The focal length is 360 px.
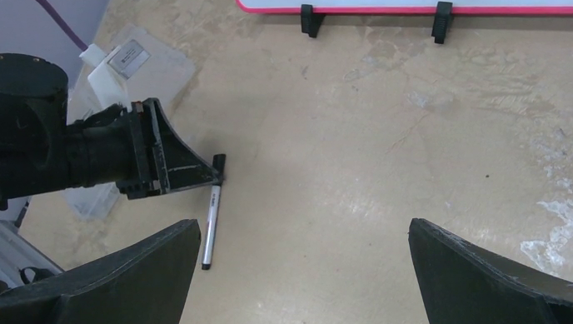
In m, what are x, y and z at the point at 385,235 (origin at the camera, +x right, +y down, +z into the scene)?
(0.094, 0.070, 0.338)

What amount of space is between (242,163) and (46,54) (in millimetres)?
507

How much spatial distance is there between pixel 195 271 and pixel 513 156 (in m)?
0.364

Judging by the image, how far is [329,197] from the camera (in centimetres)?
37.6

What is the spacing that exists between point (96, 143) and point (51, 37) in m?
0.481

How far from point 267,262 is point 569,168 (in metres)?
0.294

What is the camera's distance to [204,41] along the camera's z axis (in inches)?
20.96

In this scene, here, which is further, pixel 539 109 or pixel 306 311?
pixel 306 311

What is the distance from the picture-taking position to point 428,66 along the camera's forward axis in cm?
35.4

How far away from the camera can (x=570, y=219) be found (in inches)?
10.54

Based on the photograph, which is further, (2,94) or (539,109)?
(539,109)

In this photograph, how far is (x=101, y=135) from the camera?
0.354 metres

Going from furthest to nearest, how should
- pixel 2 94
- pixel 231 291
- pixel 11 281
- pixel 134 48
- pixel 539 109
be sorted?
1. pixel 11 281
2. pixel 231 291
3. pixel 134 48
4. pixel 539 109
5. pixel 2 94

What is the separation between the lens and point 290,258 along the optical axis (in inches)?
15.05

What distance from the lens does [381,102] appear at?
0.371 metres

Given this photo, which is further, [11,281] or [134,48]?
[11,281]

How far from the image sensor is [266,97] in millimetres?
450

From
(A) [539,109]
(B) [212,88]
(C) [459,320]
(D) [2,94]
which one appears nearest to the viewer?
(C) [459,320]

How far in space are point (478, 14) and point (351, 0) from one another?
0.127 metres

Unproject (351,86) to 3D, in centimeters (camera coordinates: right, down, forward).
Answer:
(7.1, -8.3, 39.4)

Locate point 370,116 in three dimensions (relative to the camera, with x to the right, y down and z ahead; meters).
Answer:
(0.088, -0.048, 0.374)

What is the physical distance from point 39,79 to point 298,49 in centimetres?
26.7

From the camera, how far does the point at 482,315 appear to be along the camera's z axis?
82 mm
